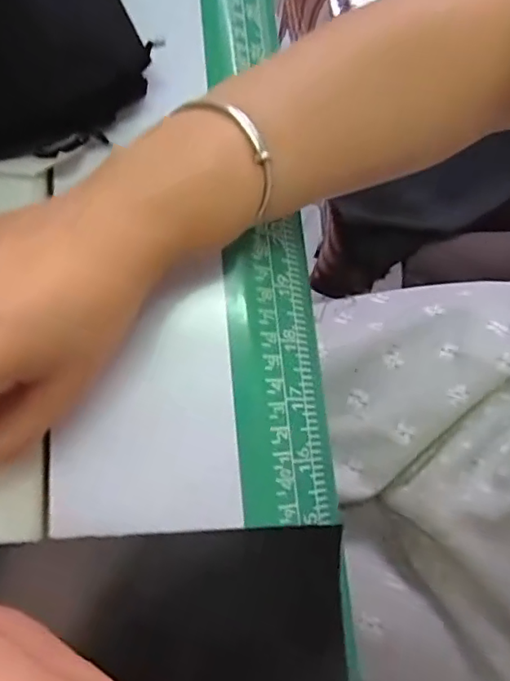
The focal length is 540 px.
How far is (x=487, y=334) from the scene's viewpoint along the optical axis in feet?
1.260

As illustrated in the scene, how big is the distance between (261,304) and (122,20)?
0.152 meters

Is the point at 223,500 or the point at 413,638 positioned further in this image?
the point at 413,638

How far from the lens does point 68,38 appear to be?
0.230 metres

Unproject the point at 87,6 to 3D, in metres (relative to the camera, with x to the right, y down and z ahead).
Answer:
(-0.077, -0.155, 0.231)

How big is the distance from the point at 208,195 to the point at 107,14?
0.117 meters

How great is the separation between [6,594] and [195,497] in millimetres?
77

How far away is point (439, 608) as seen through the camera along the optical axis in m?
0.340

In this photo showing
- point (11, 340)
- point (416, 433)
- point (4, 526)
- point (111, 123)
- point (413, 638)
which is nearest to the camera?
point (11, 340)

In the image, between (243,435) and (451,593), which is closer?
(243,435)

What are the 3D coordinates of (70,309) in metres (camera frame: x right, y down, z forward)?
(-0.062, -0.010, 0.177)

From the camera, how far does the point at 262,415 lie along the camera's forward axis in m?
0.230

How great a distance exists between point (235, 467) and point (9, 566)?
0.094 m

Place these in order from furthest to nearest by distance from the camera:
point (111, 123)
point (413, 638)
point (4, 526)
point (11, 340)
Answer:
point (413, 638), point (111, 123), point (4, 526), point (11, 340)

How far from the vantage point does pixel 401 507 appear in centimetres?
36.3

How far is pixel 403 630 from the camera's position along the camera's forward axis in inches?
12.70

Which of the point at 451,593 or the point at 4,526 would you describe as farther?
the point at 451,593

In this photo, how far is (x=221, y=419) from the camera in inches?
8.90

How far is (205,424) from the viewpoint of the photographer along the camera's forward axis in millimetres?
226

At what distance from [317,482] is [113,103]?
7.70 inches

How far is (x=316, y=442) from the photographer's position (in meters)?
0.244

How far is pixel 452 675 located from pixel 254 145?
29.3cm

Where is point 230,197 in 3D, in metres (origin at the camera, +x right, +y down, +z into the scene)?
(-0.010, -0.055, 0.203)
